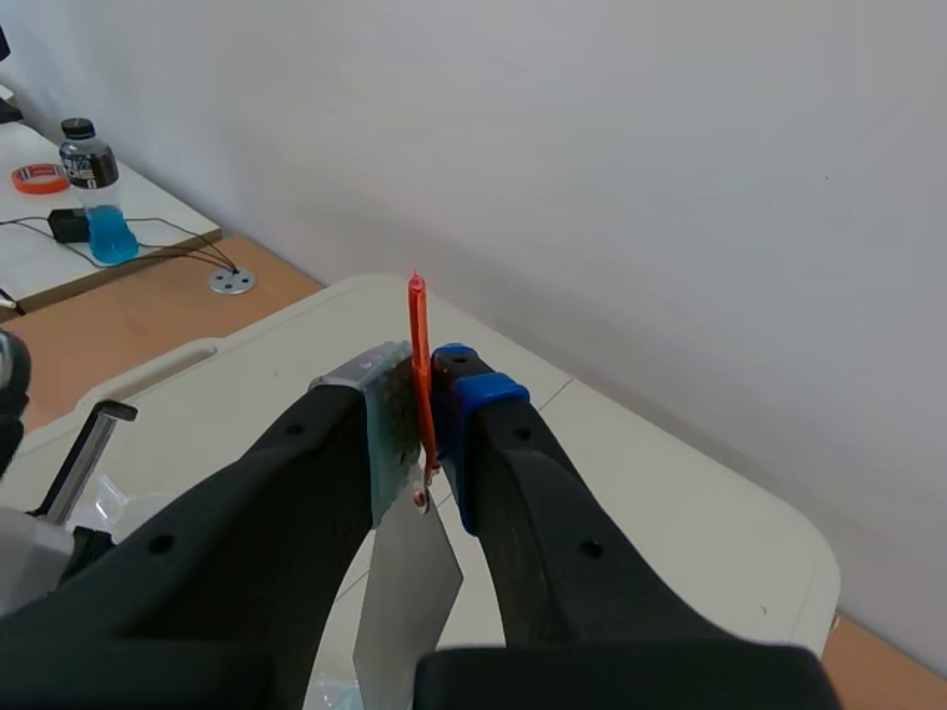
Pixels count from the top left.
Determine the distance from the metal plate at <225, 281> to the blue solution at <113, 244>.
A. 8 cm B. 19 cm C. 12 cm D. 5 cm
B. 19 cm
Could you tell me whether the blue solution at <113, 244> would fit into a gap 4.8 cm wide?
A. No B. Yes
A. No
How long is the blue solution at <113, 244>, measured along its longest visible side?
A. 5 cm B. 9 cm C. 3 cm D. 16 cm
B. 9 cm
